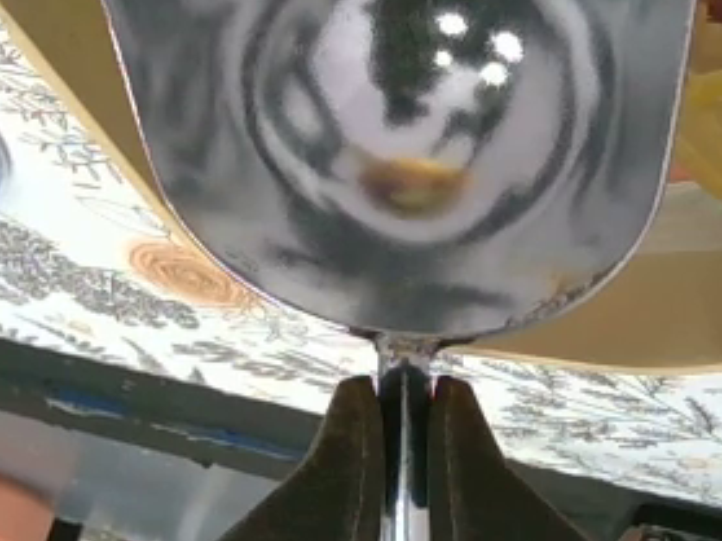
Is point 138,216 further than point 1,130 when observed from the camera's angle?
Yes

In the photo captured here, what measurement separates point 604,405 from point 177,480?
0.348 metres

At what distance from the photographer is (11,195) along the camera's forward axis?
28.4 cm

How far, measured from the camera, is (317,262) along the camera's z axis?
0.118m

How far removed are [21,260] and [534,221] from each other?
0.251 metres

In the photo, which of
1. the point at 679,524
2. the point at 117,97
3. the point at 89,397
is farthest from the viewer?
the point at 89,397

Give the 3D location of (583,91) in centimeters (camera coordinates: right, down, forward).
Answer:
(2.2, -1.8, 9.9)

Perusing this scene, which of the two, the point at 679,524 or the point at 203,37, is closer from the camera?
the point at 203,37

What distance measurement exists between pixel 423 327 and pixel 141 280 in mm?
209

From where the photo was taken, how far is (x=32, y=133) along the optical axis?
247mm

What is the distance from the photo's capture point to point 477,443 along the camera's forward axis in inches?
4.38

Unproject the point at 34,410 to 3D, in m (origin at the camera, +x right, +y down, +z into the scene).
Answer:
(-0.161, 0.069, 0.512)

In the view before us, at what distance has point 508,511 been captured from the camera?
93 mm

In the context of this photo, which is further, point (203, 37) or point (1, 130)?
point (1, 130)

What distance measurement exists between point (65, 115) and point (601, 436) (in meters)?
0.198

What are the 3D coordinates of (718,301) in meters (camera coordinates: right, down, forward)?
(0.059, 0.005, 0.165)

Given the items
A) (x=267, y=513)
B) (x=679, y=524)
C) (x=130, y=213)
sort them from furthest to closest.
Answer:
(x=679, y=524)
(x=130, y=213)
(x=267, y=513)

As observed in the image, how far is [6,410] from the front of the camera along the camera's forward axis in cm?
54.0

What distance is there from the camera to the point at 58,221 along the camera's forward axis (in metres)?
0.291

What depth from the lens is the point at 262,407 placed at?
410 mm

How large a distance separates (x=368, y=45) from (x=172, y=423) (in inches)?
15.57

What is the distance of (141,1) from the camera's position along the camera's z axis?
10.0 cm

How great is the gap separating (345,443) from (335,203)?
0.027 meters
